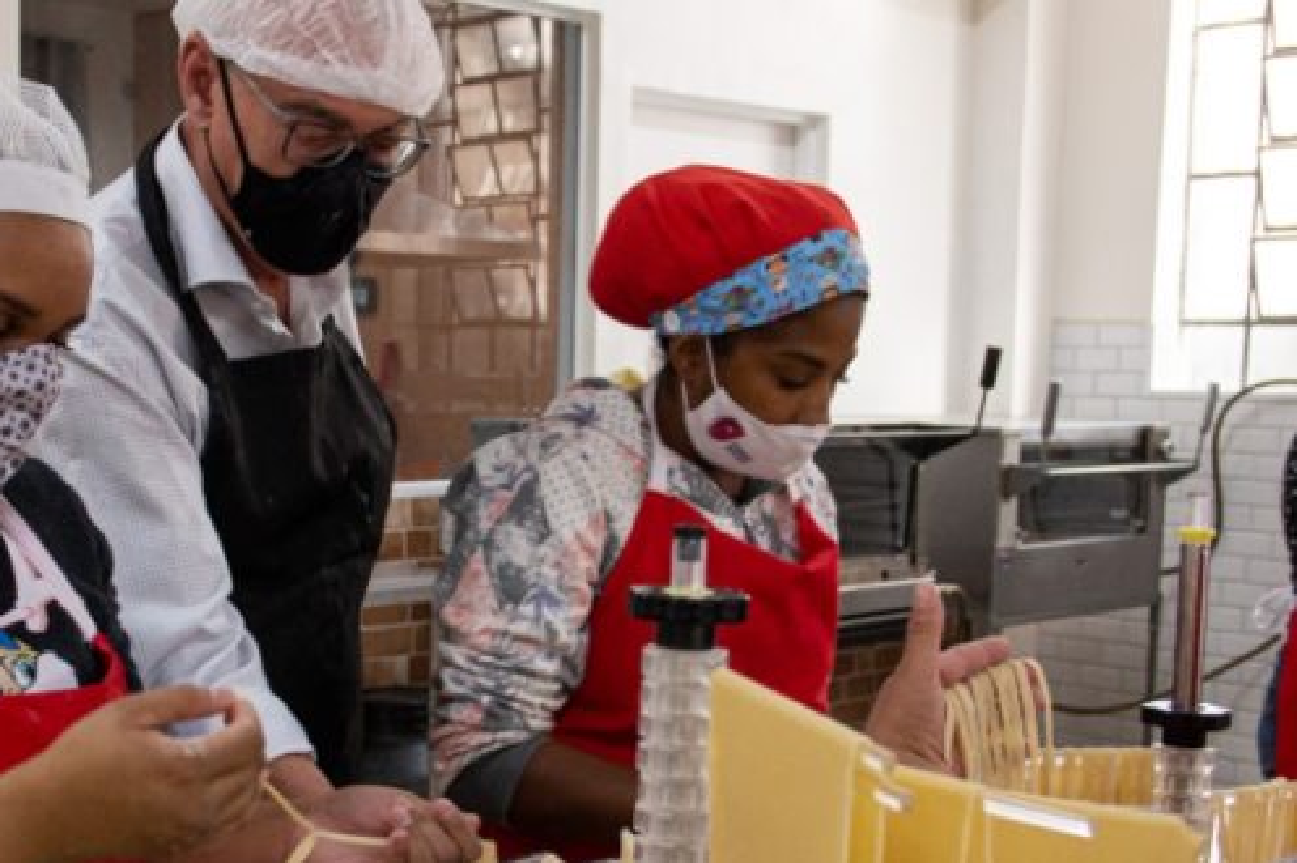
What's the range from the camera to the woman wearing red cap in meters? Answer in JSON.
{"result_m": 1.97}
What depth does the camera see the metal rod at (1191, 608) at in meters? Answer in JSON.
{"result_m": 1.70}
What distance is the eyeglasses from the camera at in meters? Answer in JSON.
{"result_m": 1.84}
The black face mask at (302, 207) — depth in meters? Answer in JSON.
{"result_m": 1.85}
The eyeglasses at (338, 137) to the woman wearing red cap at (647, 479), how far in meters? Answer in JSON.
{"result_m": 0.39}
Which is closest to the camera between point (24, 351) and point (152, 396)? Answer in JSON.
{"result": "point (24, 351)"}
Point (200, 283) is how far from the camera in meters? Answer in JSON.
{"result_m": 1.84}
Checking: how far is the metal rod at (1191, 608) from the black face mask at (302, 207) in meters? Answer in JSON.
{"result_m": 0.73}
